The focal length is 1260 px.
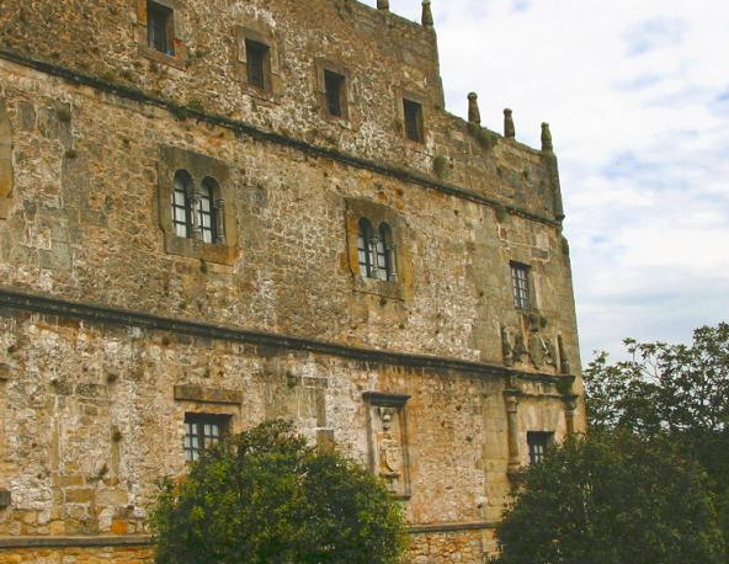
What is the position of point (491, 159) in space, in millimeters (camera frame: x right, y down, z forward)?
(2711, -2606, 26617)

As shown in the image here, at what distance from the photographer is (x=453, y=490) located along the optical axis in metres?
23.1

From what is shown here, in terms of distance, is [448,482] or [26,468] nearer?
[26,468]

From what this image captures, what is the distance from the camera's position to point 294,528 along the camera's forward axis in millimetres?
13086

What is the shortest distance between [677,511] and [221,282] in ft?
25.2

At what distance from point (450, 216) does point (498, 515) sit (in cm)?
588

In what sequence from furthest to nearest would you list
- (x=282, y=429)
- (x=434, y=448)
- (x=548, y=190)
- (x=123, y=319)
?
1. (x=548, y=190)
2. (x=434, y=448)
3. (x=123, y=319)
4. (x=282, y=429)

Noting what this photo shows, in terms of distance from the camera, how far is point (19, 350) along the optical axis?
16584 millimetres

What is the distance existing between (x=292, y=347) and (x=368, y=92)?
587 cm

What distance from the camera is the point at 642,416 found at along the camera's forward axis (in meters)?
36.8

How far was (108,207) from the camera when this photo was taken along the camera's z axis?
1824cm

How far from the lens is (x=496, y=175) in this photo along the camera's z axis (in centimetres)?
2657

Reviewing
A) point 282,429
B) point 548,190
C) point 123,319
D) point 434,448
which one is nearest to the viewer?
point 282,429

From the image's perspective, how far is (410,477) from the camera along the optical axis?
2227 cm

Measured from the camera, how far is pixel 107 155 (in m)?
18.4

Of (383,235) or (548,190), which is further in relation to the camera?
(548,190)

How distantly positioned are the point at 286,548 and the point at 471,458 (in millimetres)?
10862

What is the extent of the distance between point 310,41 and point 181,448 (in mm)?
8230

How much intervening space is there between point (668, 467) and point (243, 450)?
6185mm

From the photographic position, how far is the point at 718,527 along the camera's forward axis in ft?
58.5

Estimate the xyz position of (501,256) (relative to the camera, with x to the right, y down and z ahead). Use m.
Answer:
(2.84, -0.52, 25.93)

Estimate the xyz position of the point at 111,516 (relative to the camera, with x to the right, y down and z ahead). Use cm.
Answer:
(-343, 318, 1725)
